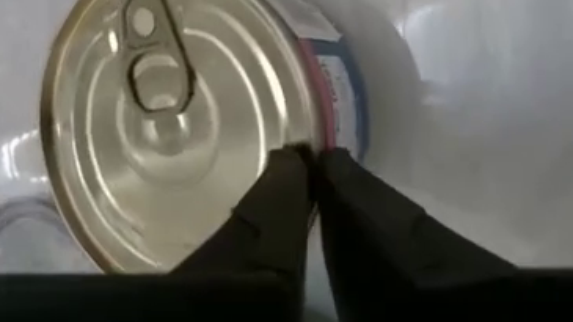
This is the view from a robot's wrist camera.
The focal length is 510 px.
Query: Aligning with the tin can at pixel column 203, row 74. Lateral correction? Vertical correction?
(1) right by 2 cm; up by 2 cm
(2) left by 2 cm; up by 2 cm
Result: (2) left by 2 cm; up by 2 cm
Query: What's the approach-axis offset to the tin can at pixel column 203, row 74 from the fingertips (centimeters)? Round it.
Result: 1 cm
